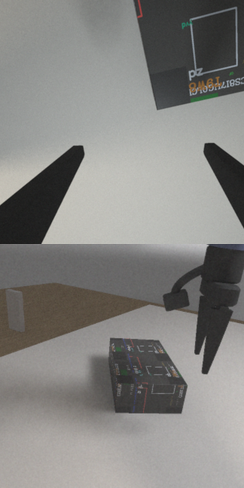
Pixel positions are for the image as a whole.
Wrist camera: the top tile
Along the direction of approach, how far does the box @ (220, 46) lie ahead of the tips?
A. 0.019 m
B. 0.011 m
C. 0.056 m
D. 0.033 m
C
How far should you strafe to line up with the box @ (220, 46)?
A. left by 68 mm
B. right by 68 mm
B
